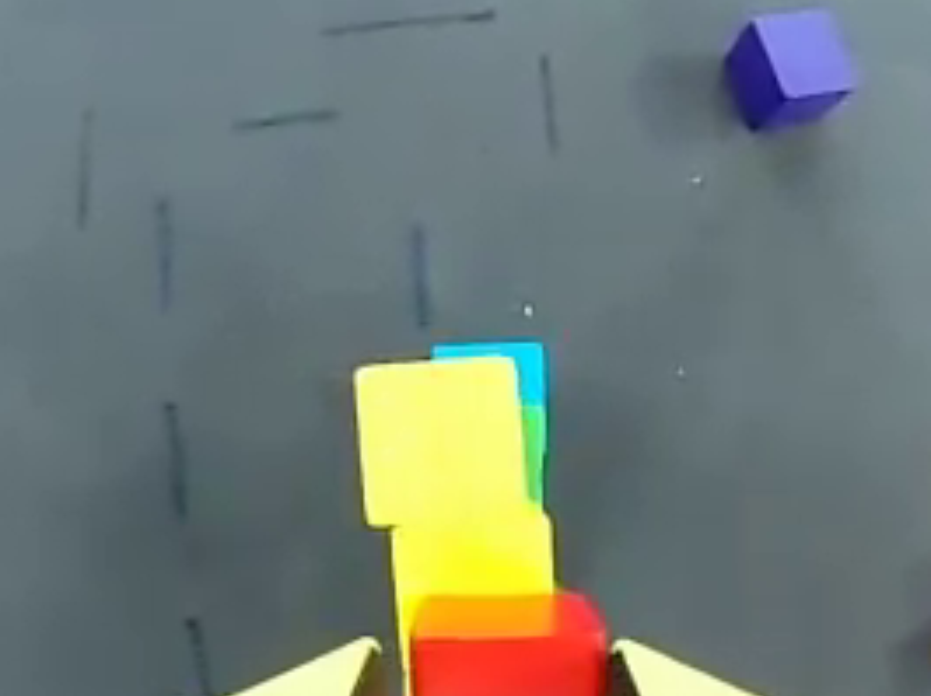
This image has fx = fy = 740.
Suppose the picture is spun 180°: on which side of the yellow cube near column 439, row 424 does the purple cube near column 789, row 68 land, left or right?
Left.
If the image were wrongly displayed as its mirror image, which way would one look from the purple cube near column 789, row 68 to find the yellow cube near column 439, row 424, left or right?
Right.
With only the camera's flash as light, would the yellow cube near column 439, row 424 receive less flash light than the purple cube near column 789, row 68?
No.
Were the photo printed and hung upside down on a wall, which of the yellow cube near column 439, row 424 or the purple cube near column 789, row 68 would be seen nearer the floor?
The purple cube.
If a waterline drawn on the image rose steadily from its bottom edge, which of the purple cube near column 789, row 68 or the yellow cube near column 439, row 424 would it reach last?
The purple cube.
